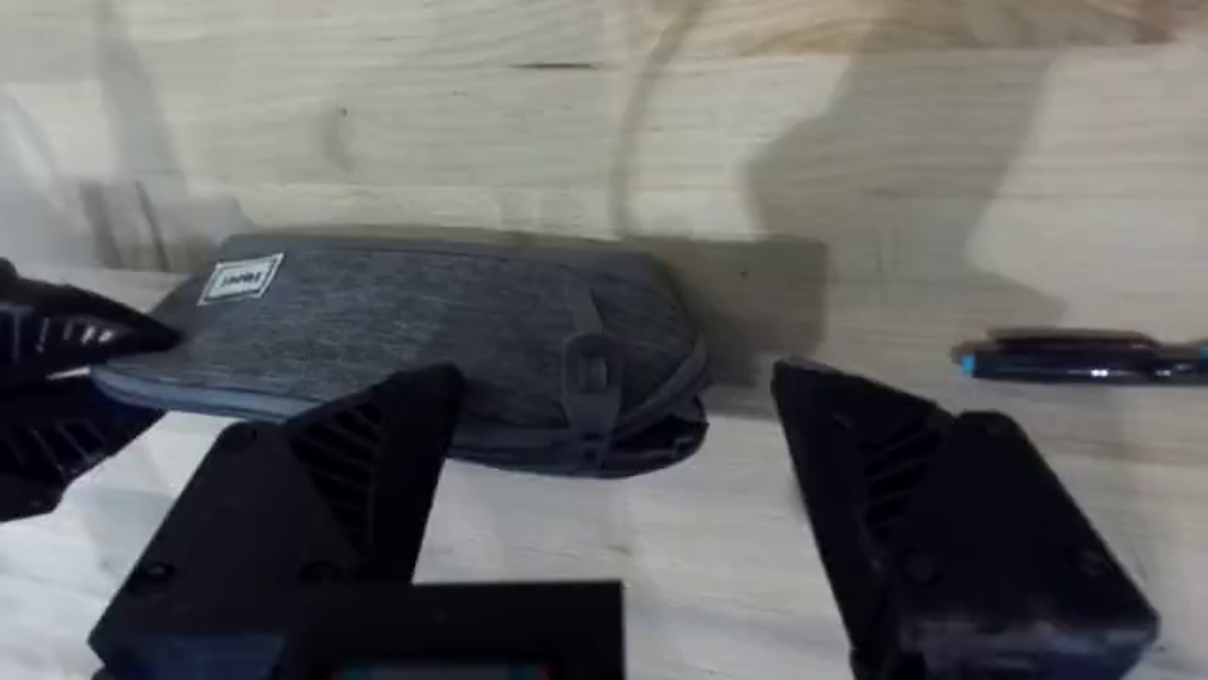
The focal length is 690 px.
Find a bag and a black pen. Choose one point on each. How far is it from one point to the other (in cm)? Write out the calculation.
Bag: at (418, 340), depth ≈ 23.1 cm
Black pen: at (1084, 356), depth ≈ 22.9 cm
Offset across the image ≈ 22.2 cm
Depth offset = 23.1 − 22.9 = 0.2 cm
Distance = √(offset across the image² + depth offset²) = √(22.2² + 0.2²) = 22.2 cm
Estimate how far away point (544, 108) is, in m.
0.259
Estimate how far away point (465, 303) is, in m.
0.238
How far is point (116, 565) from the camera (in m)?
0.434
